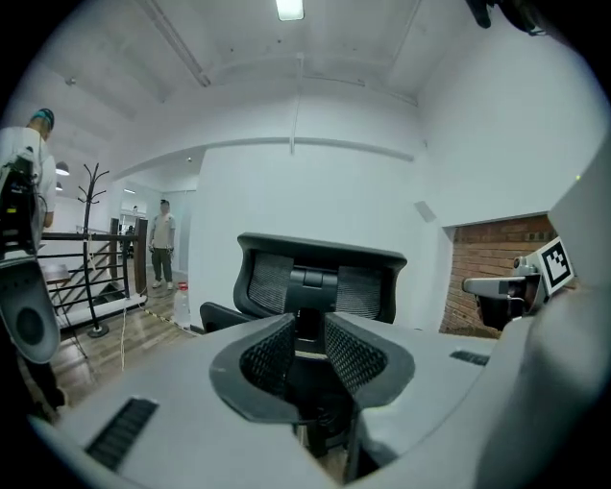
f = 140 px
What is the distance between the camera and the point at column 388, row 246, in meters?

1.23

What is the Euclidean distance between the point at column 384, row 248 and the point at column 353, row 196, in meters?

0.56

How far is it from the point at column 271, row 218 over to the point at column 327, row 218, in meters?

0.50

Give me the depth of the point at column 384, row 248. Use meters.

1.23

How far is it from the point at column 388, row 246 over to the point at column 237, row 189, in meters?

1.54

